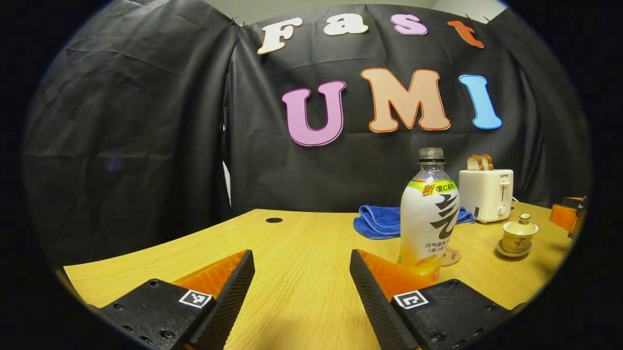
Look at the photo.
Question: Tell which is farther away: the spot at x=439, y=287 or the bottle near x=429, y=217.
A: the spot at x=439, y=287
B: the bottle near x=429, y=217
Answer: B

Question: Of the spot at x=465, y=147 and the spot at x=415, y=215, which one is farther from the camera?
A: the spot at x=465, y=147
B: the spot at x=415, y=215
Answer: A

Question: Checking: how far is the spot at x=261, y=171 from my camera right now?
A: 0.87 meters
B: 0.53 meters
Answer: A

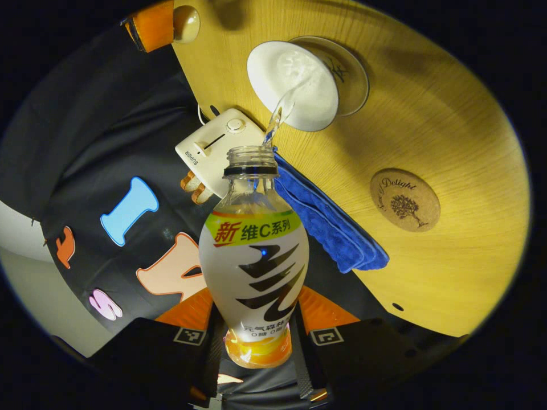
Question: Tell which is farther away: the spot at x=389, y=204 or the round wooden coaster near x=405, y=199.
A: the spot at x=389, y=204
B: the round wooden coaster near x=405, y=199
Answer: A

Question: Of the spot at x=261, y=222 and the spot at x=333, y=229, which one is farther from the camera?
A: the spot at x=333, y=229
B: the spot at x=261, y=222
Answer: A

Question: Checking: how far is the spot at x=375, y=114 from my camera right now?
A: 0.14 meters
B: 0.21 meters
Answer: A

